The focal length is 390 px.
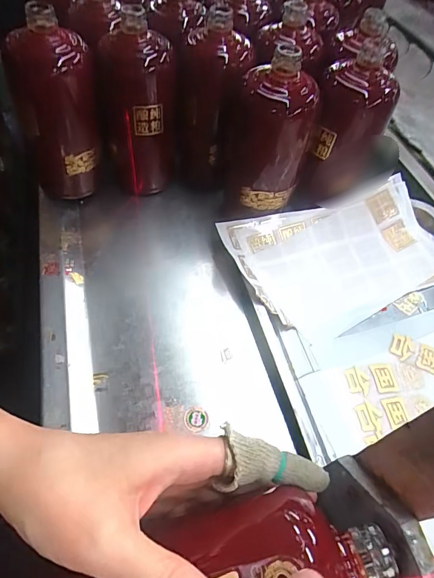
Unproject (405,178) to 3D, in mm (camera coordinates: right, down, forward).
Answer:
(233, -136, 478)

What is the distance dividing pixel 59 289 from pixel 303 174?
0.303m

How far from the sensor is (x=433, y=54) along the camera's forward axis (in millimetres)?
737

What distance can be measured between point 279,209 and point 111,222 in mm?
205

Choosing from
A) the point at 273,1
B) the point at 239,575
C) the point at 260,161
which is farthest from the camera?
the point at 273,1

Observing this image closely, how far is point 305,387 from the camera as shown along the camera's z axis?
1.183 feet

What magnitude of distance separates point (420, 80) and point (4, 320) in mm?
802

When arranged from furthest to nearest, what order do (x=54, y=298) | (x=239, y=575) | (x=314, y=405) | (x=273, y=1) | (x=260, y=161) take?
1. (x=273, y=1)
2. (x=260, y=161)
3. (x=54, y=298)
4. (x=314, y=405)
5. (x=239, y=575)

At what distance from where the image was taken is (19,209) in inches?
28.36

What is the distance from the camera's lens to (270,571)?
16.7 centimetres

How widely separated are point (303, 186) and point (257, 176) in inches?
2.45

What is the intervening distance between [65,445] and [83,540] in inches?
1.77

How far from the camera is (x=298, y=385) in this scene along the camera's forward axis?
36.1 centimetres

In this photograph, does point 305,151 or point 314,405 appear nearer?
point 314,405

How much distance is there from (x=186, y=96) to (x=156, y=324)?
27.0cm

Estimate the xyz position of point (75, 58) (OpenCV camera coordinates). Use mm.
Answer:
(-134, -218, 367)

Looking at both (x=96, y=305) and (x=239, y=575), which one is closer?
(x=239, y=575)

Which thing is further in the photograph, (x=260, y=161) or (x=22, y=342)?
(x=22, y=342)

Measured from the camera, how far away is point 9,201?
0.706m

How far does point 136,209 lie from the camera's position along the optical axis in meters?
0.487

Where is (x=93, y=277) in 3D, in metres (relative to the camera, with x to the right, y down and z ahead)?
(-0.135, -0.013, 0.423)

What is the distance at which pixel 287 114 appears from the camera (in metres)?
0.363

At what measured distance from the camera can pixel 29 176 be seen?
2.329 feet
